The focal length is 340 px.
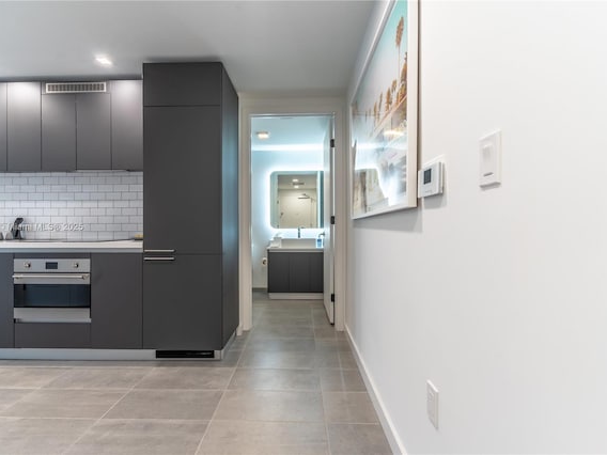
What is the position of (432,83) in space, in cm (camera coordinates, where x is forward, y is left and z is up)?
(116, -43, 48)

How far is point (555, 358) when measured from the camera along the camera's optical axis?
24.6 inches

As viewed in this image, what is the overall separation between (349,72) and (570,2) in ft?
8.37

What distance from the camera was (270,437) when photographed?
173 centimetres

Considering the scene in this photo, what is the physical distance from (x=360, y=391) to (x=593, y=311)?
6.35 feet

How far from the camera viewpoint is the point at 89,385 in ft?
7.45

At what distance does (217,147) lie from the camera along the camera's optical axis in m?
2.66

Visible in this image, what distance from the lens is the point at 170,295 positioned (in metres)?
2.65

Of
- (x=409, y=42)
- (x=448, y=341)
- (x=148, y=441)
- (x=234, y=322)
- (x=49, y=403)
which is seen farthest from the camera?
(x=234, y=322)

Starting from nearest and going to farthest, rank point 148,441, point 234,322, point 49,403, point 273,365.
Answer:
point 148,441 < point 49,403 < point 273,365 < point 234,322

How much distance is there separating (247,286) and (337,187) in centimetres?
139

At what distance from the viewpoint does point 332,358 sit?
279cm

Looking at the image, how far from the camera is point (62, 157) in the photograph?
289 cm

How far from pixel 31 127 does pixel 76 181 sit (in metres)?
0.56

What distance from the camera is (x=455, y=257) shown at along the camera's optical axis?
100 centimetres

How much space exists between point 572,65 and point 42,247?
3.30 metres

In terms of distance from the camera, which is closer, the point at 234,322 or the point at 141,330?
the point at 141,330

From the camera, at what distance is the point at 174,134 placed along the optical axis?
264 cm

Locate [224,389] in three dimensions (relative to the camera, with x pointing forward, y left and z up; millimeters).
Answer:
(2240, 524, -1076)

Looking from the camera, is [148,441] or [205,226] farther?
[205,226]

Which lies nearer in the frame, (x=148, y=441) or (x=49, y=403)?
(x=148, y=441)

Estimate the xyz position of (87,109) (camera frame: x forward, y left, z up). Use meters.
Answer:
(2.87, 1.88, 1.03)

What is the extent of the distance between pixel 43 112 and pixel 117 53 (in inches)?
37.9
